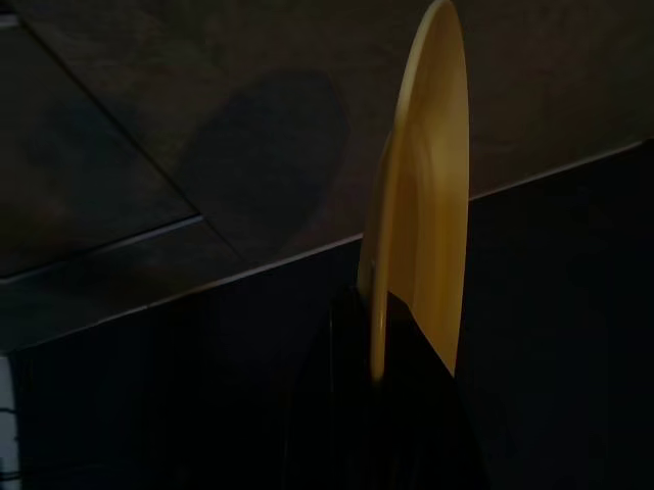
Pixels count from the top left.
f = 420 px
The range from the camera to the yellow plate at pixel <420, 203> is 198 mm.
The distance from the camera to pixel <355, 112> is 345 mm.
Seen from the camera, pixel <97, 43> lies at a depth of 211 mm.
